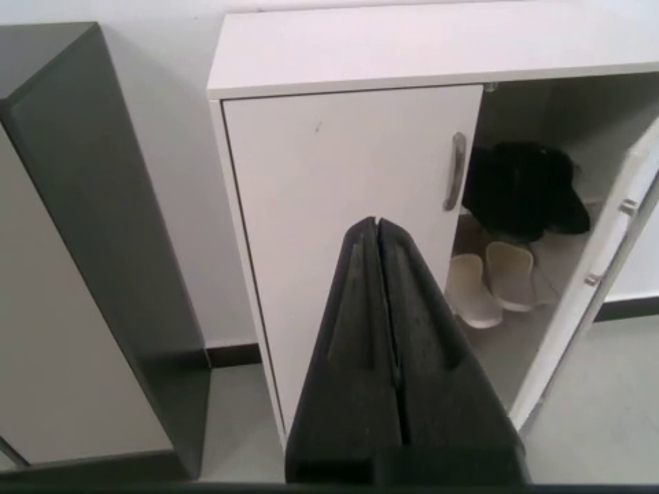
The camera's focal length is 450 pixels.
> If I'm looking through this camera, how far away is the point at <294, 198> in cm? A rough figure will do.
approx. 44 centimetres
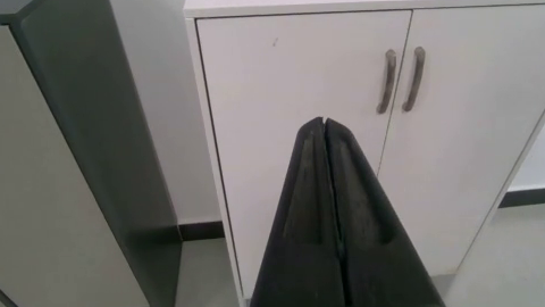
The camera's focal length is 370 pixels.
> If I'm looking through this camera, how far away is the white cabinet at <307, 73> in cm? A rough figure will do.
approx. 42 centimetres
